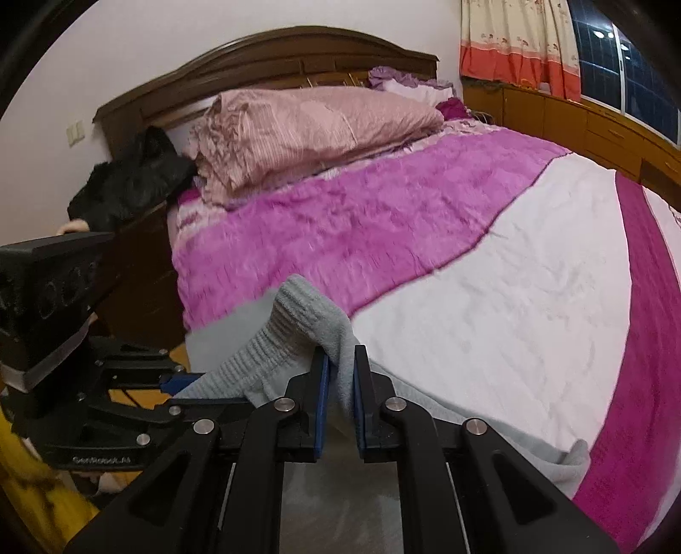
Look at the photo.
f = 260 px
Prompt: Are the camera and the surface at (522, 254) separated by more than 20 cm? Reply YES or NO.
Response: YES.

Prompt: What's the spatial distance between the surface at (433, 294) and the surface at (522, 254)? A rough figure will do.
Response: About 18 cm.

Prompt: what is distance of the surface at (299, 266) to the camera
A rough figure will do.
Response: About 35 cm.

